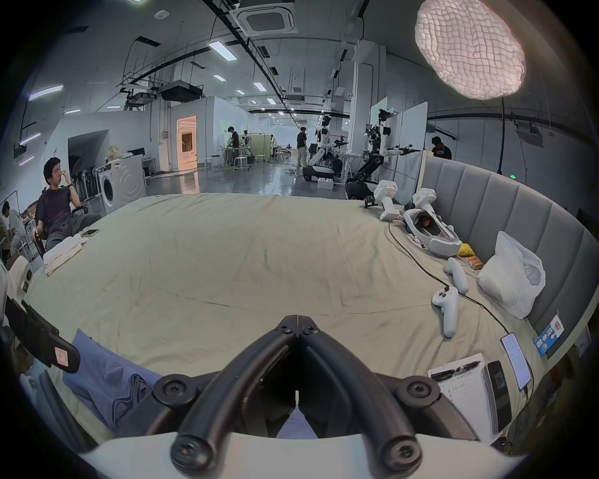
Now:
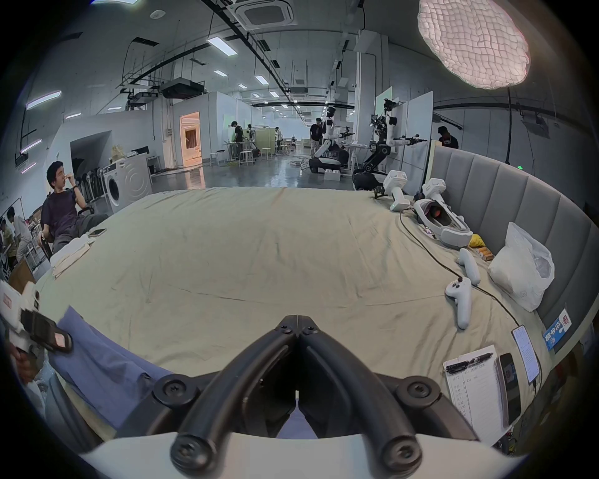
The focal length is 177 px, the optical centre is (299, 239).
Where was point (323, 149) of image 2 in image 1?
[317, 158]
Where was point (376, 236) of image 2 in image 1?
[364, 245]
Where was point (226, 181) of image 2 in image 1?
[220, 186]
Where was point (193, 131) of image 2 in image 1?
[189, 135]
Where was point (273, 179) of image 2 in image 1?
[267, 186]
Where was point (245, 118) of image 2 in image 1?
[242, 124]
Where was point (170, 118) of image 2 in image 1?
[167, 120]
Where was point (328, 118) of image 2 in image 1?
[323, 127]
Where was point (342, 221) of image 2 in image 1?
[330, 230]
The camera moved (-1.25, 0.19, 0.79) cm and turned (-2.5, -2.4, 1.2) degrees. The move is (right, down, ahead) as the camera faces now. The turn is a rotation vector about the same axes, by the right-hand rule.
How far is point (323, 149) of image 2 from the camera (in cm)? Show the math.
In image 1: (317, 158)
Lens distortion: too large to triangulate
Estimated depth: about 357.7 cm
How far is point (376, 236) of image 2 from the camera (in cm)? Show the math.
In image 1: (364, 245)
Lens distortion: small
With the camera's turn undone = (364, 245) rotated by (2.5, 2.4, -1.2) degrees = (373, 236)
Parallax in x = 373 - 376 = -3 px, too small to triangulate
Estimated depth: about 51.0 cm
